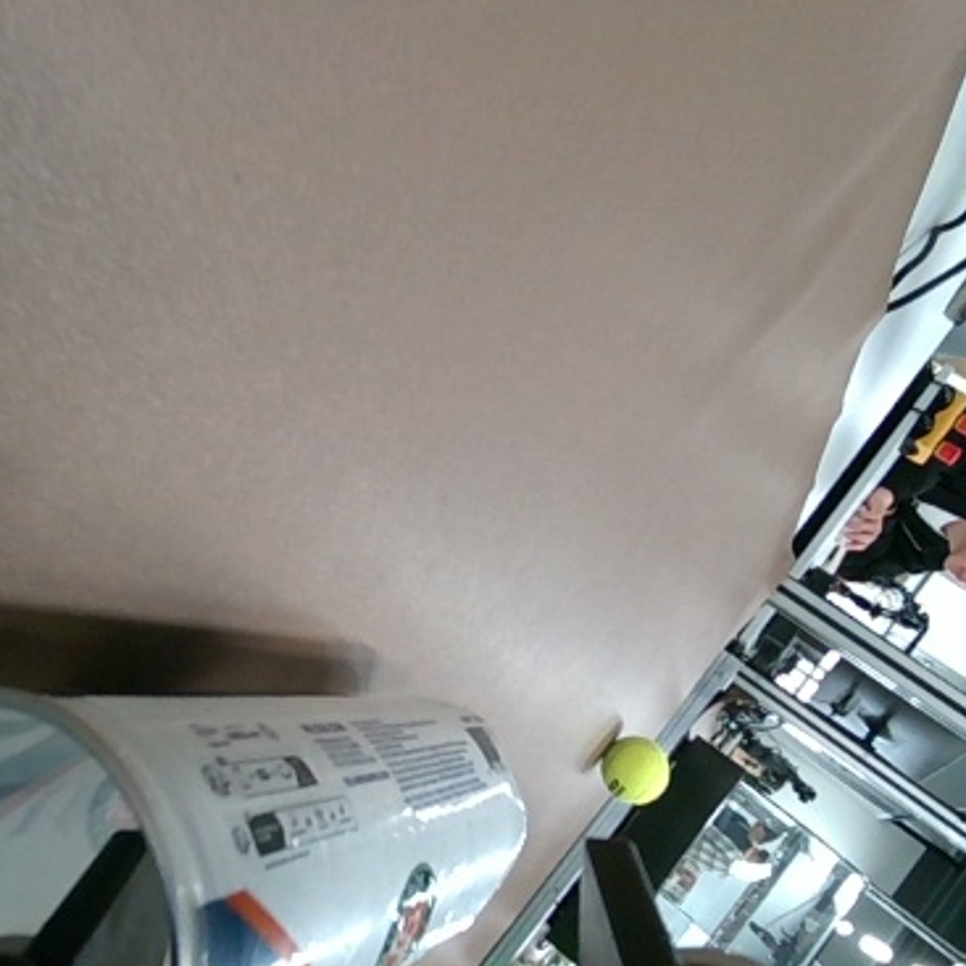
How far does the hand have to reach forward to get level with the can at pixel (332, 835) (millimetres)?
8

